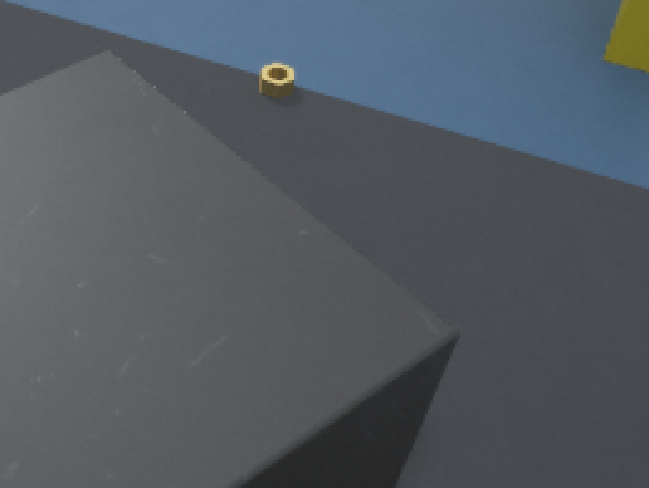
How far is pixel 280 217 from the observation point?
0.180 m

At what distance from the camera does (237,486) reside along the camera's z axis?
136mm

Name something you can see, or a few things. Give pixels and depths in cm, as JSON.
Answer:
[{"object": "box", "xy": [21, 426], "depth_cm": 13.6}, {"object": "nut", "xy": [277, 81], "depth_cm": 35.9}]

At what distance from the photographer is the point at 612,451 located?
0.265 m

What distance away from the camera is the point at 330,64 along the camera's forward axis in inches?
72.41
